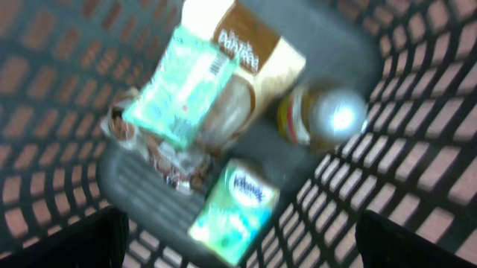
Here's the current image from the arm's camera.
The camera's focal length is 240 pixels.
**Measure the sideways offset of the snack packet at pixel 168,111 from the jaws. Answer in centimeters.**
left by 7.3

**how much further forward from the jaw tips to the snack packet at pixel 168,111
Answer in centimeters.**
16.4

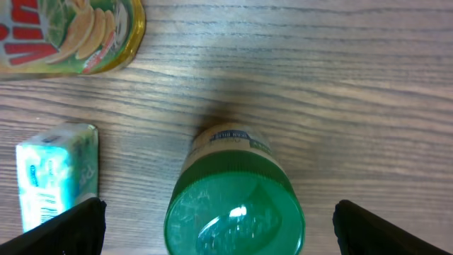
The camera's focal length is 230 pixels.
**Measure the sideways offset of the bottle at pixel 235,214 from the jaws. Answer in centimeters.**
right by 0.5

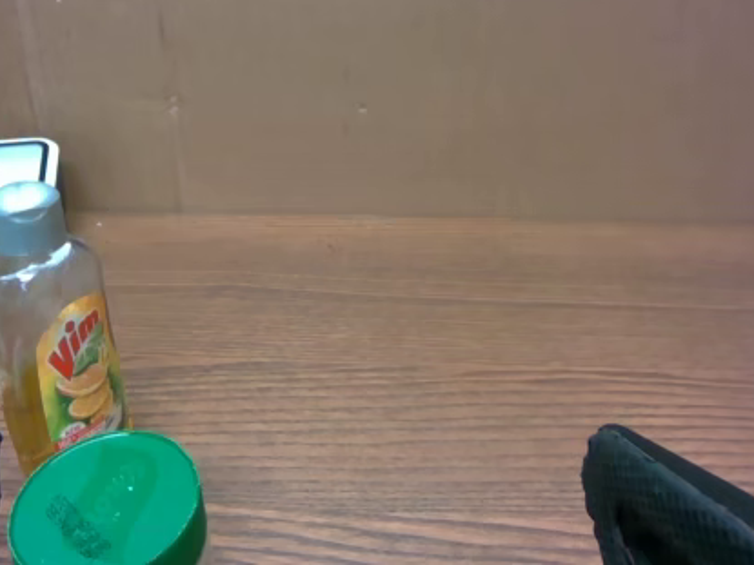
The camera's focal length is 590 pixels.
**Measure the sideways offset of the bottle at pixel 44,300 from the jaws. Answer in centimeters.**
left by 11.6

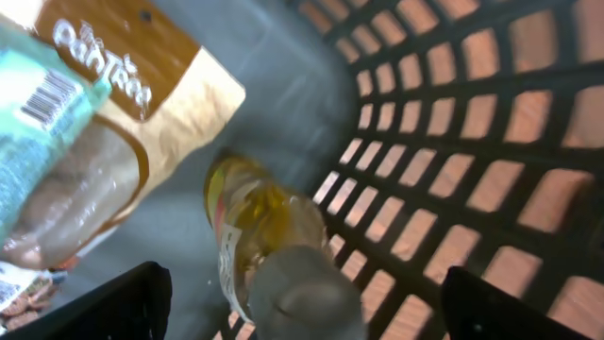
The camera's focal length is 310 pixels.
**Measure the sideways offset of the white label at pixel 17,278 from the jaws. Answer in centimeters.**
left by 16.1

